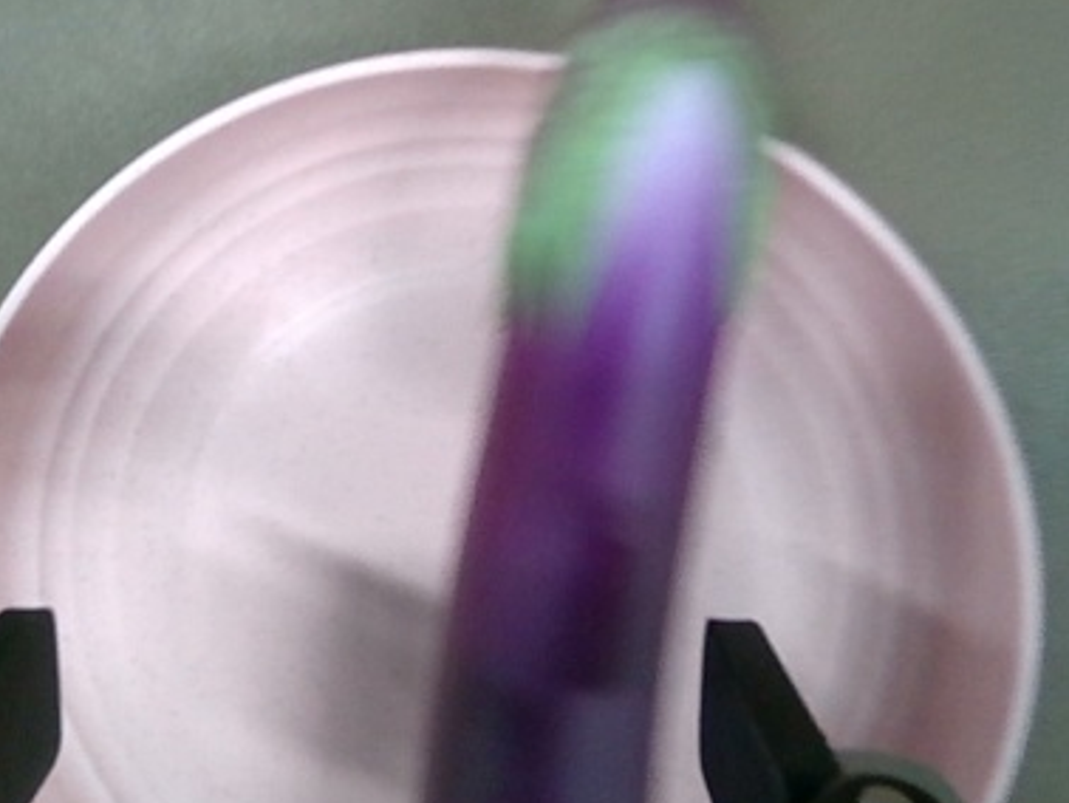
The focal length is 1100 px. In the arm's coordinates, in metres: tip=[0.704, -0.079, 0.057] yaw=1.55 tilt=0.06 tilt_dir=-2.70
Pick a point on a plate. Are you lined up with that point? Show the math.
Plate: at (210, 436)
Spot straight below the gripper: (405, 576)
Offset right in the image ≈ -0.037 m
Offset up in the image ≈ 0.028 m
Image right, in the arm's axes = (cos(yaw), sin(yaw)) = (cos(1.55), sin(1.55)) = (0.021, 1.000)
Image up, in the arm's axes = (-sin(yaw), cos(yaw)) = (-1.000, 0.021)
Move = offset right × image right + offset up × image up = -0.037 × (0.021, 1.000) + 0.028 × (-1.000, 0.021) = (-0.029, -0.036) m
Goal = tip + move = (0.704, -0.079) + (-0.029, -0.036) = (0.675, -0.115) m
Distance to move = √((-0.029)² + (-0.036)²) = 0.046 m
Lined up (within 0.02 m)? 0.046 ≥ 0.02, so no
